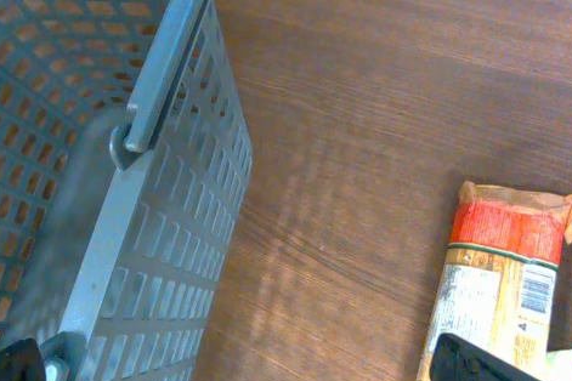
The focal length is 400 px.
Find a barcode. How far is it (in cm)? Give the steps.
Position in the image: (537, 285)
Edge pixels: (533, 310), (540, 267)
Size in the image = sqrt((540 - 533)^2 + (310 - 267)^2) = 44 px
Real size: about 3.7 cm
Depth = focal length * real size / size in the image = 400 * 3.7 / 44 = 33.6 cm
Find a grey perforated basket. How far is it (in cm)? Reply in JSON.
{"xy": [22, 96], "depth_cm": 40.7}
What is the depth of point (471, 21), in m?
0.439
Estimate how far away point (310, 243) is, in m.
0.420
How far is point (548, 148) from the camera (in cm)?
38.1
